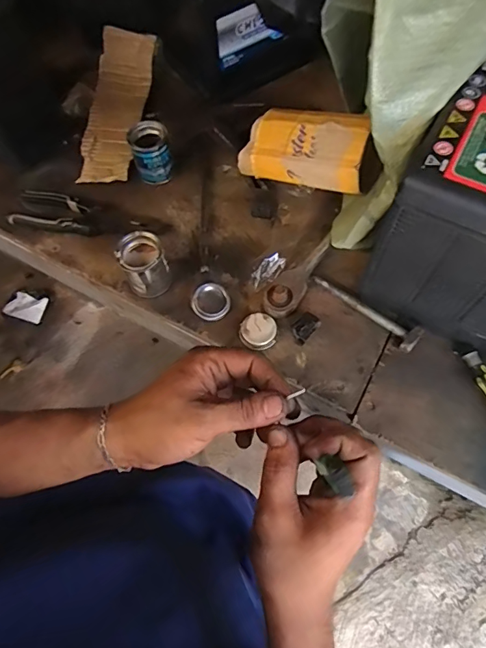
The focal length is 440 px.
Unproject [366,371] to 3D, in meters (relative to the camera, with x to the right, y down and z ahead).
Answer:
(0.140, 0.054, 0.493)

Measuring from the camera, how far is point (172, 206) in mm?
603

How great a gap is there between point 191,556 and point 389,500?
3.595 ft

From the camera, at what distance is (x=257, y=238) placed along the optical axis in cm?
57.7

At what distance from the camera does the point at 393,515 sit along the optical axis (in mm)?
1339

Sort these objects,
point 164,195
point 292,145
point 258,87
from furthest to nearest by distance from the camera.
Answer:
1. point 258,87
2. point 164,195
3. point 292,145

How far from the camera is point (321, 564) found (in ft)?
0.897

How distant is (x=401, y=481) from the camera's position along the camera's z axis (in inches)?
54.41

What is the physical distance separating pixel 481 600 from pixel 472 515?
0.723ft

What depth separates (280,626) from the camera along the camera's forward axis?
0.928 feet

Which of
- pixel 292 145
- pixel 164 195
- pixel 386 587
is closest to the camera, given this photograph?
pixel 292 145

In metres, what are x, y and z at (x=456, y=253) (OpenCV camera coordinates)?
(0.188, -0.062, 0.386)

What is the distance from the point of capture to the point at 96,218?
57.9 cm

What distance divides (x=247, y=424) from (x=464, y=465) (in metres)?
0.281

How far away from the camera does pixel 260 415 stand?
0.298m

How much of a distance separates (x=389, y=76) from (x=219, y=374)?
29.7 centimetres

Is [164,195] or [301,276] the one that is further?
[164,195]

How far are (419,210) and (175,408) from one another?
25.8 centimetres

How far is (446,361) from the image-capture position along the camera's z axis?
489mm

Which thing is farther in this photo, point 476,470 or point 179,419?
point 476,470

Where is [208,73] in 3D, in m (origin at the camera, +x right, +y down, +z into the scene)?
(-0.052, -0.380, 0.663)

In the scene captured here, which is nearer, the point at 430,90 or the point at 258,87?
the point at 430,90

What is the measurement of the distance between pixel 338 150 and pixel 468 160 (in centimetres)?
17.7
